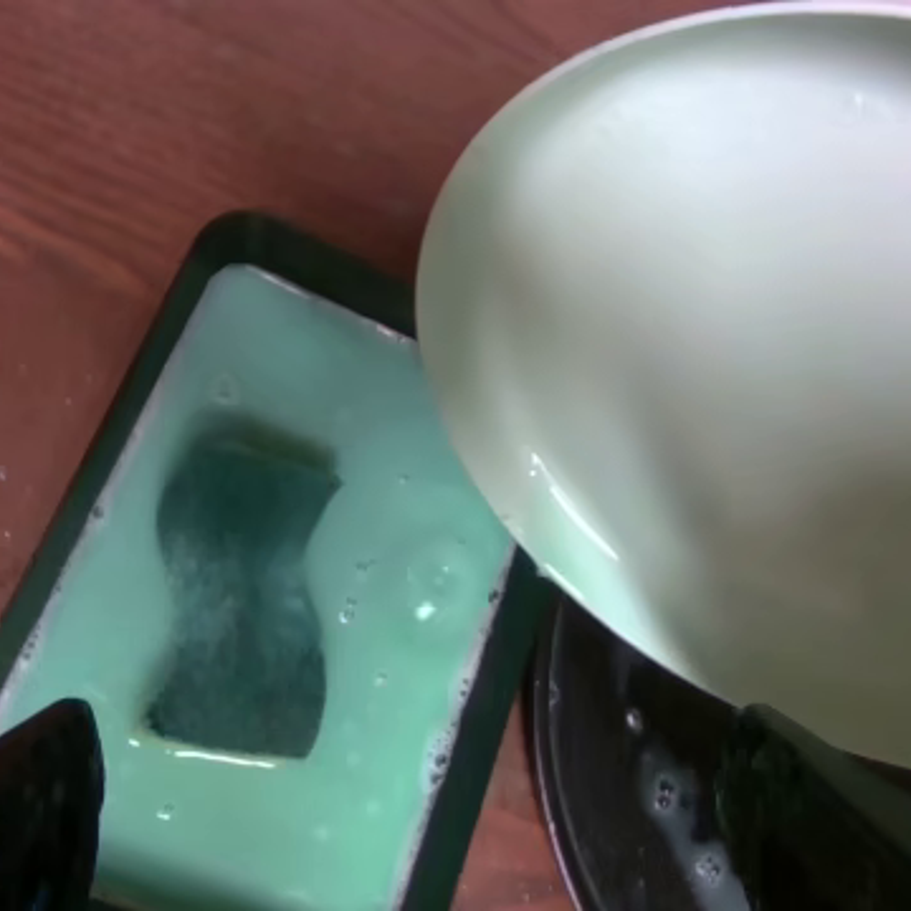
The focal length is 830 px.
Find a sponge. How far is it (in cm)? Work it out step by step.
Position in the image: (231, 595)
Endpoints: (230, 753), (255, 420)
Size in the image = sqrt((255 - 230)^2 + (753 - 420)^2) = 334 px
Physical size: about 13.4 cm
Depth = focal length * physical size / size in the image = 830 * 13.4 / 334 = 33.3 cm
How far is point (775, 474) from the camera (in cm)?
18.1
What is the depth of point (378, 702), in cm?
33.9
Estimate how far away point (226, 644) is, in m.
0.32
